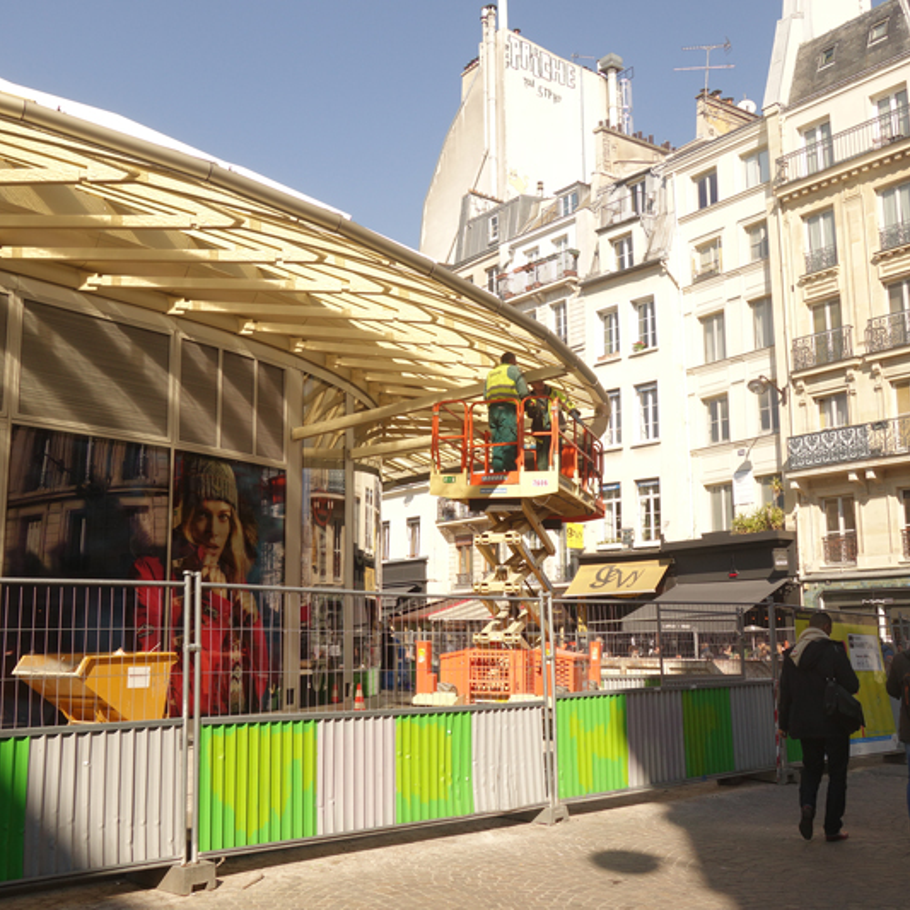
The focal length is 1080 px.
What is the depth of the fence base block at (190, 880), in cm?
676.2
